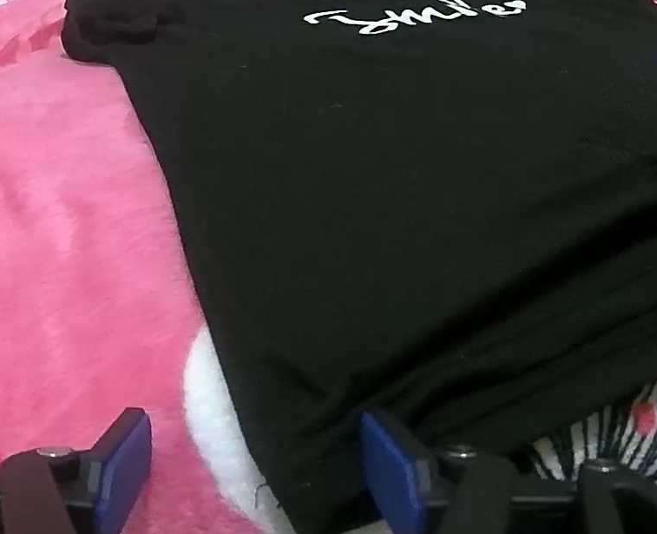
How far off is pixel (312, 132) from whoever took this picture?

about 28.0 cm

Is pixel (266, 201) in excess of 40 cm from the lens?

no

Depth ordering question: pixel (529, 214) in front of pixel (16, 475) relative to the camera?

no

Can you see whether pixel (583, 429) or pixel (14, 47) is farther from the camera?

pixel (14, 47)

